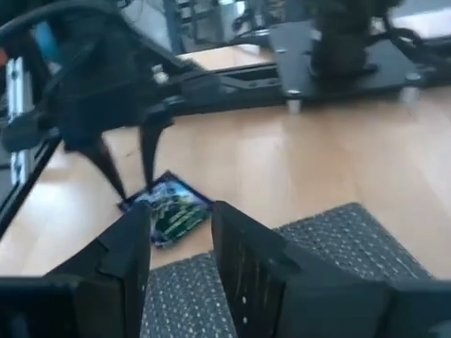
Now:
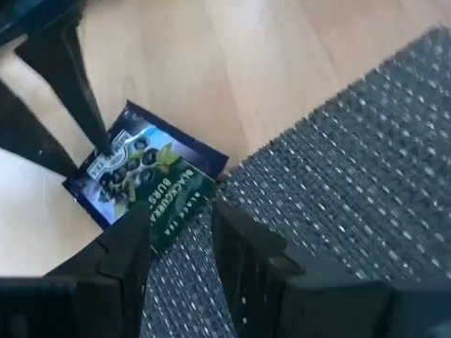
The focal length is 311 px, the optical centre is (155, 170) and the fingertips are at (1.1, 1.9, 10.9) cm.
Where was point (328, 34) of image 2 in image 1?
[298, 183]
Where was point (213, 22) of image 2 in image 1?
[238, 153]
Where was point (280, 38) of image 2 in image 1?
[273, 178]
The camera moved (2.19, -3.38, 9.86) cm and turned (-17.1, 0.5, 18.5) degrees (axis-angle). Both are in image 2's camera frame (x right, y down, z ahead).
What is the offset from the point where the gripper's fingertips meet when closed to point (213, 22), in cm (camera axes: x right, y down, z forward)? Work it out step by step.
In image 1: (238, 153)
Lens distortion: small, but the shift is too small to rely on once the turn is undone
Depth by eye ≈ 18.8 cm
Right of the camera = (x - centre x) × depth / focal length = (213 - 155) × 18.8 / 311 = 3.5 cm
Down from the camera = (y - centre y) × depth / focal length = (22 - 170) × 18.8 / 311 = -8.9 cm
From the fingertips = (right, down, depth) - fingertips = (3.5, -8.9, 18.8) - (1.1, 1.9, 10.9) = (2.4, -10.8, 7.9) cm
Between the fingers? no
